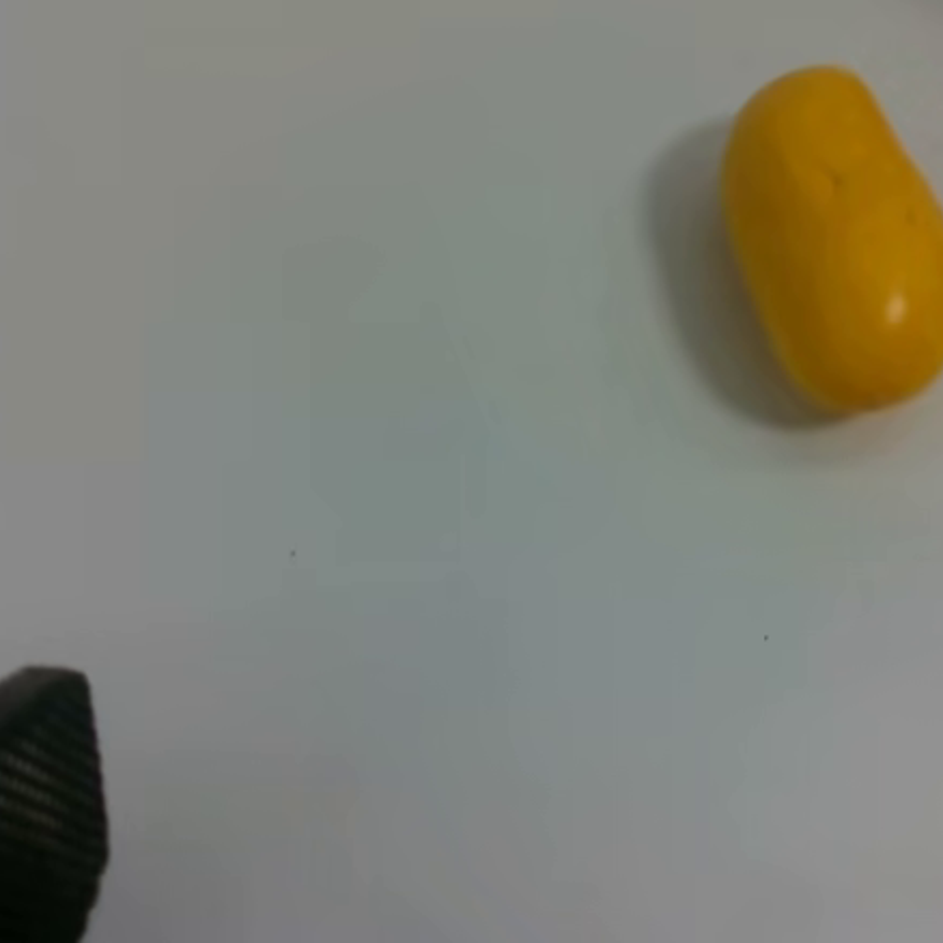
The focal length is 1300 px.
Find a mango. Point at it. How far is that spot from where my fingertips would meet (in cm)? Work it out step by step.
Where the fingertips would meet: at (605, 752), depth ≈ 12.4 cm
Mango: at (847, 252), depth ≈ 35.8 cm
Forward = object depth − fingertip depth = 35.8 − 12.4 = 23.4 cm
Right of the fingertips ≈ 7.3 cm
Down from the fingertips ≈ -8.0 cm
Total distance = √(forward² + right² + down²) = √(23.4² + 7.3² + (-8.0)²) = 25.8 cm
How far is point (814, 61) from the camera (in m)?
0.466
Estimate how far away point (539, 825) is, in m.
0.333
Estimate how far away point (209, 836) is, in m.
0.329
